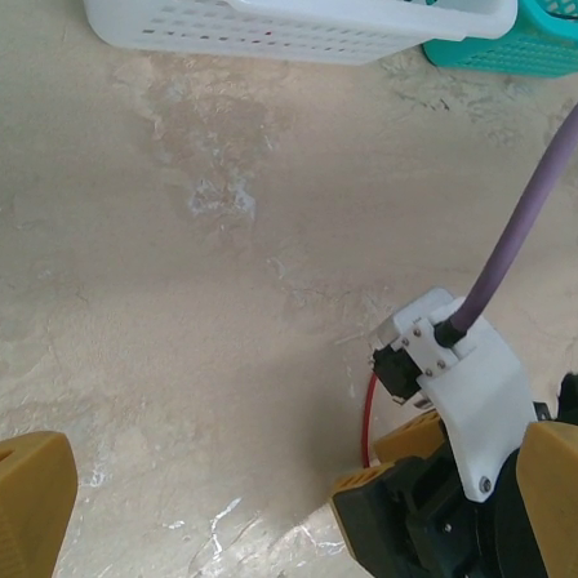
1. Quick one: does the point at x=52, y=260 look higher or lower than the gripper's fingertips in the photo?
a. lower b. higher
b. higher
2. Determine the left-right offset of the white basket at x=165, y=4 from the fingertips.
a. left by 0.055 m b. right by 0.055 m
a. left by 0.055 m
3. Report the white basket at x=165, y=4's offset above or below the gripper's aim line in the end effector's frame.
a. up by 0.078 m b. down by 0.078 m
a. up by 0.078 m
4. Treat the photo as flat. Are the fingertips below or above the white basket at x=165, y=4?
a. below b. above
a. below
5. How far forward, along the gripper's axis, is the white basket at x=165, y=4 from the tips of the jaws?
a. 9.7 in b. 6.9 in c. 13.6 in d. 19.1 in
b. 6.9 in
